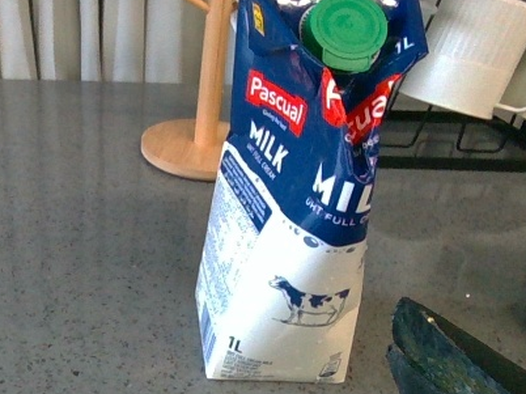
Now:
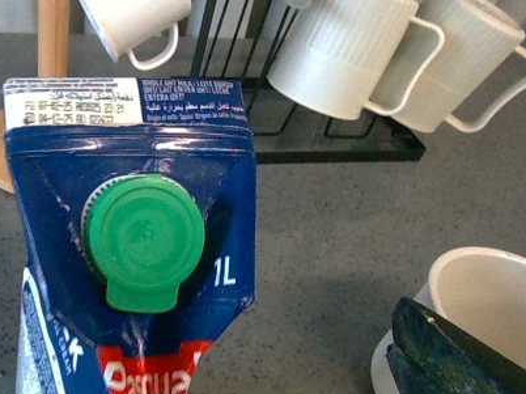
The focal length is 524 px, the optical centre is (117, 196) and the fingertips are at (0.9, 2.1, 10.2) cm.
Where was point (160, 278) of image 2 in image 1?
[358, 50]
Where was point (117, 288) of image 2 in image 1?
[329, 54]
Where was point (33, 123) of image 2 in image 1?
out of view
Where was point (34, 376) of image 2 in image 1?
[237, 207]
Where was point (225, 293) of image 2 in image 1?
[407, 52]
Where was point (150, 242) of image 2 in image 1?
[350, 28]
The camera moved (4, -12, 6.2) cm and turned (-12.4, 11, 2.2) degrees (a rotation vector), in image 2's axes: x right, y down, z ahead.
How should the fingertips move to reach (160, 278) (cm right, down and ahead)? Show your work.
Match in image 1: (358, 50)
Lens distortion: small
With the camera's turn undone = (358, 50) rotated by (12.4, -11, -2.2) degrees = (252, -75)
Parallax in y = -75 - 278 = -353 px
Pixels from centre = -75 - 196 = -271 px
Depth = (focal length * move down - pixels from centre * move ahead) / parallax = (524 * (-12) - (-271) * 6.2) / (-353) = (-6288 - (-1680.2)) / (-353) = -4607.8 / (-353) = 13.1 cm
Right of the camera = (x - centre x) * depth / focal length = (160 - 117) * 13.1 / 524 = 1.1 cm
Down from the camera = (y - centre y) * depth / focal length = (278 - 196) * 13.1 / 524 = 2.1 cm
From the fingertips = (right, down, depth) - fingertips = (1.1, 2.1, 13.1) - (0.9, 2.1, 10.2) = (0.2, 0.0, 2.9) cm
Between the fingers? no
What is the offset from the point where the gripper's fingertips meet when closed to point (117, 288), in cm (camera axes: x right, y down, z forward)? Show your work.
Match in image 1: (329, 54)
Lens distortion: small
With the camera's turn undone = (329, 54) rotated by (12.4, -11, -2.2) degrees = (224, -72)
Parallax in y = -72 - 288 = -360 px
Pixels from centre = -72 - 196 = -268 px
Depth = (focal length * move down - pixels from centre * move ahead) / parallax = (524 * (-12) - (-268) * 6.2) / (-360) = (-6288 - (-1661.6)) / (-360) = -4626.4 / (-360) = 12.9 cm
Right of the camera = (x - centre x) * depth / focal length = (117 - 117) * 12.9 / 524 = 0.0 cm
Down from the camera = (y - centre y) * depth / focal length = (288 - 196) * 12.9 / 524 = 2.3 cm
From the fingertips = (right, down, depth) - fingertips = (0.0, 2.3, 12.9) - (0.9, 2.1, 10.2) = (-0.9, 0.2, 2.7) cm
Between the fingers? no
